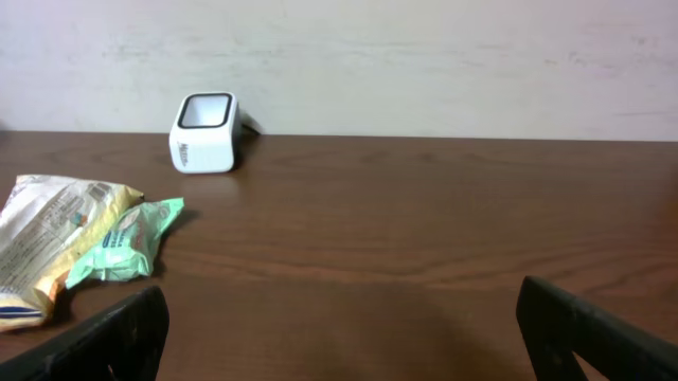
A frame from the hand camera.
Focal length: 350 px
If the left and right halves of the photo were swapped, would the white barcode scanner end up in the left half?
no

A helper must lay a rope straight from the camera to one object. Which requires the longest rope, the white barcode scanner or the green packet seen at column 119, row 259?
the white barcode scanner

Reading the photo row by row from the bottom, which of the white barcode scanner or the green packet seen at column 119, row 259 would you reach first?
the green packet

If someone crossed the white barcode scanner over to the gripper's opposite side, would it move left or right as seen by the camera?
right

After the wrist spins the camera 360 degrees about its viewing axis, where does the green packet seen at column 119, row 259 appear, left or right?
left

